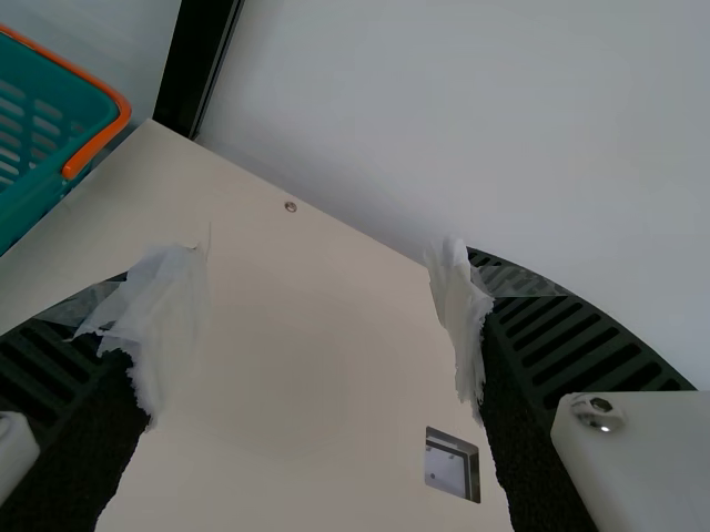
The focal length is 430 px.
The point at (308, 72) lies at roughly eighteen inches from the camera.
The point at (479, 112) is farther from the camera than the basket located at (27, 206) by seven inches.
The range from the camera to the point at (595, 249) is twenty-one inches.
